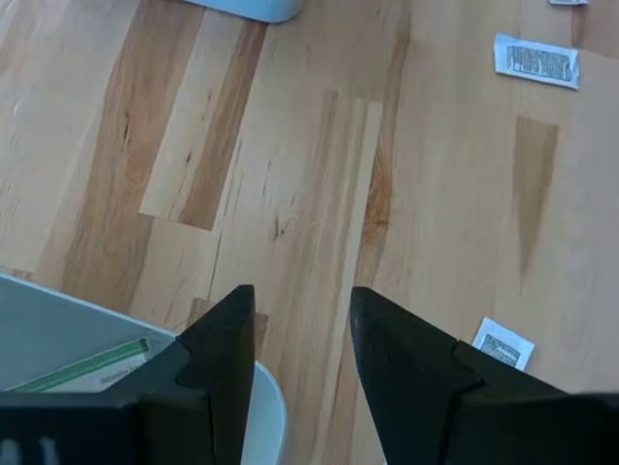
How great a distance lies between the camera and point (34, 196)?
0.744 ft

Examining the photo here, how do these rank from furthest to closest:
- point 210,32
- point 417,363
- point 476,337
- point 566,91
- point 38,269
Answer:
point 566,91 → point 210,32 → point 476,337 → point 38,269 → point 417,363

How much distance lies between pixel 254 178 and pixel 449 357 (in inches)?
7.90

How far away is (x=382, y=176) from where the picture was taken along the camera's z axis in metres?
0.27

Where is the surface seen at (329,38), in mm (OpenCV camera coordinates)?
(13, -135, 293)

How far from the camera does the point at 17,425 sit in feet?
0.10

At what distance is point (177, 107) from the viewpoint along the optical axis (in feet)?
0.85

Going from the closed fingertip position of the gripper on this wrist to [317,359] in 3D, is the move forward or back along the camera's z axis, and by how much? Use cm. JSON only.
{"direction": "forward", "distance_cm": 12.5}

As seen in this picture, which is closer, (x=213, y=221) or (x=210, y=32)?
(x=213, y=221)

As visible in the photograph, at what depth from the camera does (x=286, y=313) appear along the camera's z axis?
0.781 ft

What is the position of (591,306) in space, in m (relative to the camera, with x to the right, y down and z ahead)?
(0.175, 0.046, 0.276)

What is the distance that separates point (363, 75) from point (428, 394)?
25.8 centimetres

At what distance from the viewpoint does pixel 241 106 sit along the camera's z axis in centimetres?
26.7

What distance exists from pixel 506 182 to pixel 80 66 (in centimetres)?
28.6

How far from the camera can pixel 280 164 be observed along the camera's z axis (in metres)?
0.26

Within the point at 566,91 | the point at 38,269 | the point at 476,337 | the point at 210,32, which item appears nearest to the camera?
the point at 38,269

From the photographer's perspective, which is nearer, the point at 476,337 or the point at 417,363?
the point at 417,363

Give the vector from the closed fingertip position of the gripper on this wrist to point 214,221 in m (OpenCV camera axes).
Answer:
(-0.056, -0.027, 0.134)

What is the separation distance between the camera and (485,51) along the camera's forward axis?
0.31 meters

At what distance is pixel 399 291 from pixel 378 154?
0.09 m

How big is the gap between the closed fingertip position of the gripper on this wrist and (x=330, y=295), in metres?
0.14

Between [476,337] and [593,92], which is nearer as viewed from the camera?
[476,337]

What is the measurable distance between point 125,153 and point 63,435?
23.9 centimetres

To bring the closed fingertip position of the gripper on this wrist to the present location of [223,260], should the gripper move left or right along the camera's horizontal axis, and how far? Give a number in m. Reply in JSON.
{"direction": "left", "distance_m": 0.050}

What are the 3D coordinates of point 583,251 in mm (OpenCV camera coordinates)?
(176, 12, 285)

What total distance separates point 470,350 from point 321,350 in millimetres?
170

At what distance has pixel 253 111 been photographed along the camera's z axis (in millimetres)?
267
